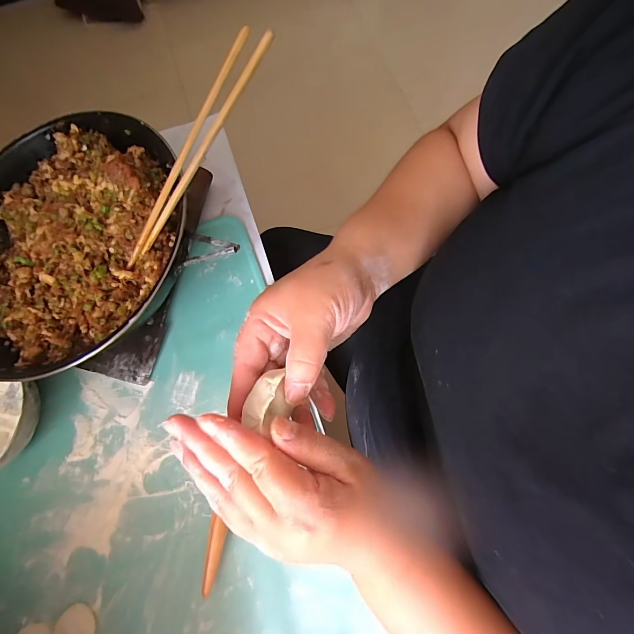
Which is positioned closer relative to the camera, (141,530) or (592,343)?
(592,343)

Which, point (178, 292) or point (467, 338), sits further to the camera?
point (178, 292)

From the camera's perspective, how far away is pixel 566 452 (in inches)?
5.88

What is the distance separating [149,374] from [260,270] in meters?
0.19

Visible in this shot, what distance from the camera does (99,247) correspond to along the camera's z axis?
34.8 centimetres

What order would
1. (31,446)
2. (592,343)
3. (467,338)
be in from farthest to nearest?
(31,446), (467,338), (592,343)

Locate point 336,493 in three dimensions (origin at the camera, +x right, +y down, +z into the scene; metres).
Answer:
(0.010, 0.092, 0.168)

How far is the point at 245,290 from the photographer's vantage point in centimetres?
43.0

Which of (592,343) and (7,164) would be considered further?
(7,164)

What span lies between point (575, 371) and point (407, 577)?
5.55 inches

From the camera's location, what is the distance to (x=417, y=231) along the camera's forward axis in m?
0.26

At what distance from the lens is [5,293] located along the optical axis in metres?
0.38

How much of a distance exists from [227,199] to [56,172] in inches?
7.85

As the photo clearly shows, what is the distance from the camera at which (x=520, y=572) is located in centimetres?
15.7

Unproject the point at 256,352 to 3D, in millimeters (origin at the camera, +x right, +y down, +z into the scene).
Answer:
(-38, 23, 204)

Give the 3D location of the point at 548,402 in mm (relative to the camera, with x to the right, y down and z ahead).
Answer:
(113, 42, 160)

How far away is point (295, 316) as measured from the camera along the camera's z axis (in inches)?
7.54

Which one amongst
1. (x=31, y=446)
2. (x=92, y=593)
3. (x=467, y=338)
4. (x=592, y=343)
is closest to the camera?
(x=592, y=343)

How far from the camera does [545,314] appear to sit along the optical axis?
0.16 metres

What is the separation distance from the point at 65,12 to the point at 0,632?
2153mm

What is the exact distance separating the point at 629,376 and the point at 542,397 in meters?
0.03

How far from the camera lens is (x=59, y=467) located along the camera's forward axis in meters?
0.37
